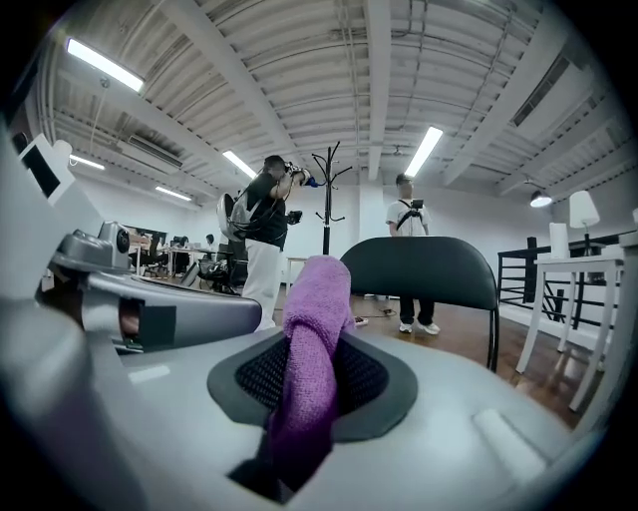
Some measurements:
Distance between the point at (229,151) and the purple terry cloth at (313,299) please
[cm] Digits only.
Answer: 274.6
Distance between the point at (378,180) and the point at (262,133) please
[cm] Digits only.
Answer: 257.1
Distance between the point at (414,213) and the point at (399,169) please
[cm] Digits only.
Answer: 244.8
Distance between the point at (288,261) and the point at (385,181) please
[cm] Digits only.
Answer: 287.3
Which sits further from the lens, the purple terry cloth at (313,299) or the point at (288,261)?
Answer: point at (288,261)
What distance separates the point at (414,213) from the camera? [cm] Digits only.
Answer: 130.6
